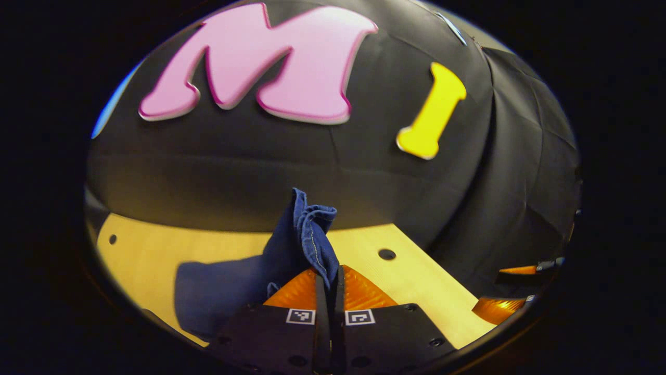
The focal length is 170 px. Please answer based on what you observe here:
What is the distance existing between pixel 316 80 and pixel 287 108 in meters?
0.065

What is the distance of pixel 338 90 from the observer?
0.710 feet

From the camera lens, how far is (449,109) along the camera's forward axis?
0.312m

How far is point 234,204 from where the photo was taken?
11.41 inches

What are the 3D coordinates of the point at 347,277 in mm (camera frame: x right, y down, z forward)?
(11, 74, 109)

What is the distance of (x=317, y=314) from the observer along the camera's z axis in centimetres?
6.4

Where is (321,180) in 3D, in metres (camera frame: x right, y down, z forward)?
(-0.020, -0.021, 0.318)

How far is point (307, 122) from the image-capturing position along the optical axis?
237 millimetres

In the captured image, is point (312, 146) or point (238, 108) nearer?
point (238, 108)

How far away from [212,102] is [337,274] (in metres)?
0.289

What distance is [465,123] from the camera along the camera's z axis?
364mm

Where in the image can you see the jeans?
[307,234]

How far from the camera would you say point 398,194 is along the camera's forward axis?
1.379 feet

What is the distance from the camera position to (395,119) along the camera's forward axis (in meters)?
0.283

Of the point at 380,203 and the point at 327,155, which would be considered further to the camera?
the point at 380,203

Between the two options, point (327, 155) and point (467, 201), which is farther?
point (467, 201)

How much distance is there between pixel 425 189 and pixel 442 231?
1.013 feet

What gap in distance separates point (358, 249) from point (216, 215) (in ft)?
1.150
